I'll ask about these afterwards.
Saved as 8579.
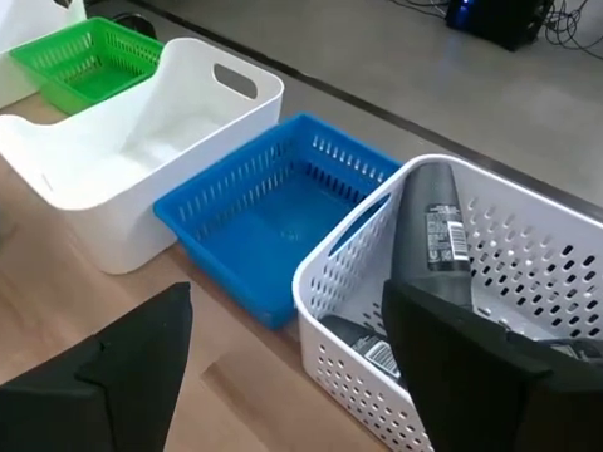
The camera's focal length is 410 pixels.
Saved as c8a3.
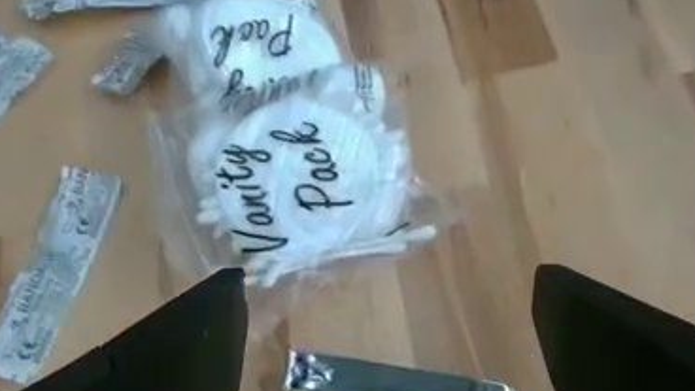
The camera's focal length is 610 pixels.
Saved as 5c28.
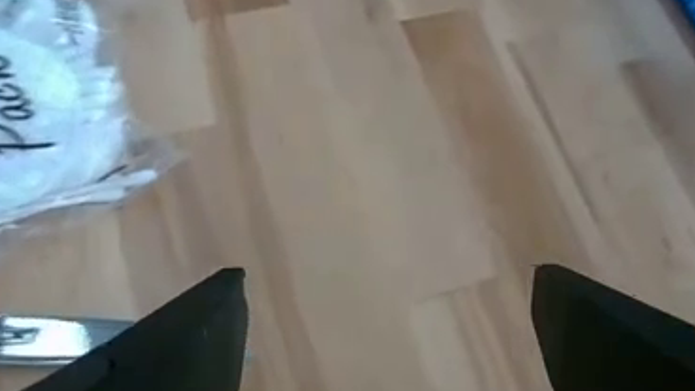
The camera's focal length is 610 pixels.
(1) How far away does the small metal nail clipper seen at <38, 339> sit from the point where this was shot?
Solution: 185 mm from the camera.
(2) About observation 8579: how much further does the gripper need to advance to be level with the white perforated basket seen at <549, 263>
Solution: Approximately 118 mm.
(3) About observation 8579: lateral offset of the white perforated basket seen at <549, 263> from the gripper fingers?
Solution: Approximately 161 mm right.
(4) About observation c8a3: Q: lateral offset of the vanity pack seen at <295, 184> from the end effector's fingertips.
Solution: Maybe 28 mm left.
